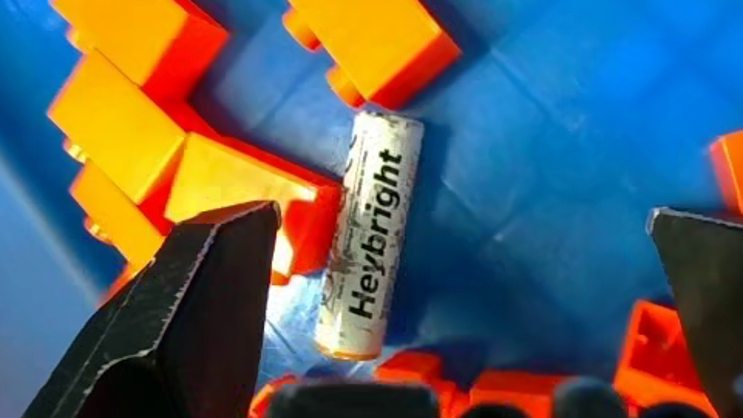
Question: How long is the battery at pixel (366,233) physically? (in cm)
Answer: roughly 4.6 centimetres

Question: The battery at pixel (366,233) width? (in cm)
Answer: roughly 1.3 centimetres

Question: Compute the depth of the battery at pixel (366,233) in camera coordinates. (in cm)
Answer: roughly 11.3 centimetres

